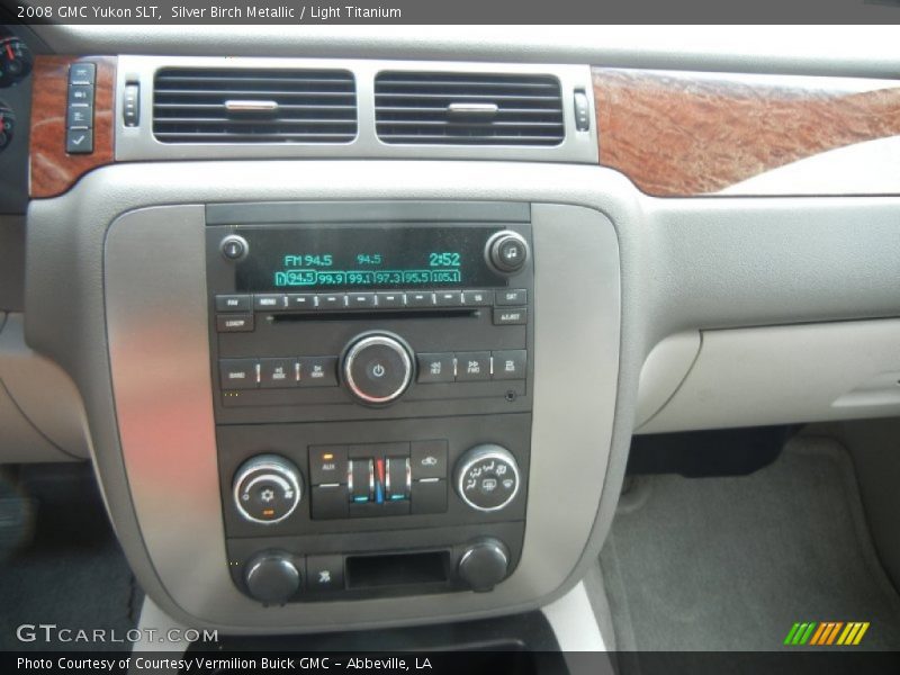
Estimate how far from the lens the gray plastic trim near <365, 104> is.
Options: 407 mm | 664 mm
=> 664 mm
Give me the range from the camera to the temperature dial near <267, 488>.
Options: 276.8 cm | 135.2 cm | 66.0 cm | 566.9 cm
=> 66.0 cm
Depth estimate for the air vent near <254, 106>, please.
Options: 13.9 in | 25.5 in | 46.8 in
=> 25.5 in
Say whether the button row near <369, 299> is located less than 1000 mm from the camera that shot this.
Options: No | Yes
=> Yes
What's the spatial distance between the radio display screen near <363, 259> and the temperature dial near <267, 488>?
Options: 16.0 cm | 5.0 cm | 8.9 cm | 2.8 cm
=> 16.0 cm
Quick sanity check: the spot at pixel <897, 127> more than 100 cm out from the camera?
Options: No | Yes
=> No
